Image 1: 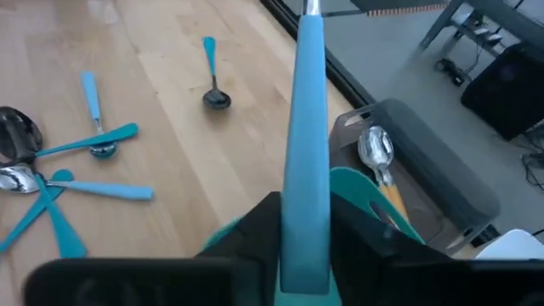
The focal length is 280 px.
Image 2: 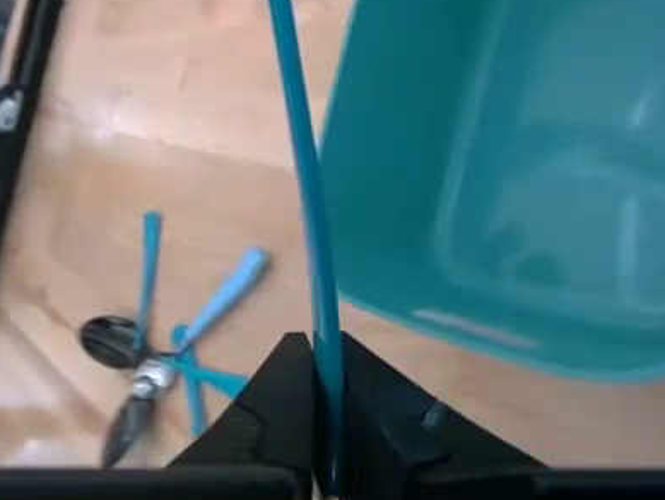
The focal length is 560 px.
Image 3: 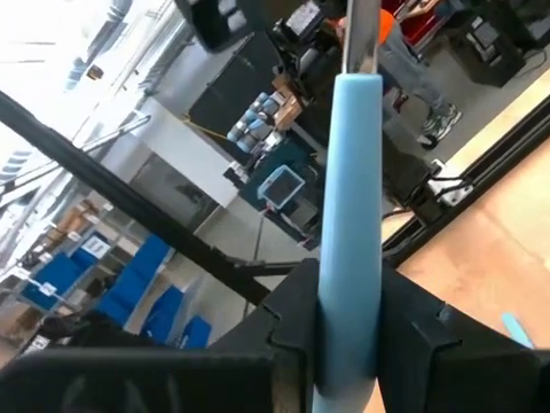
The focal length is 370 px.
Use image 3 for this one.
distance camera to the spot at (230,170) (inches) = 116.2
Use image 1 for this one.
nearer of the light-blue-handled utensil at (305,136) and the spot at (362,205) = light-blue-handled utensil at (305,136)
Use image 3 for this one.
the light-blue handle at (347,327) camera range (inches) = 3.1
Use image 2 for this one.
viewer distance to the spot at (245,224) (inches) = 14.5
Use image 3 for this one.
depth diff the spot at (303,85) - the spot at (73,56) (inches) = -131.0
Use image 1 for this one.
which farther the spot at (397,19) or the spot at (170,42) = spot at (397,19)
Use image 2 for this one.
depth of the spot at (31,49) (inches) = 25.0
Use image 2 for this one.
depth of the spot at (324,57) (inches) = 13.7
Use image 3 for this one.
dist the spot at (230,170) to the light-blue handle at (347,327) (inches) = 114.7
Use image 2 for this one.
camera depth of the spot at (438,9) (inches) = 10.1
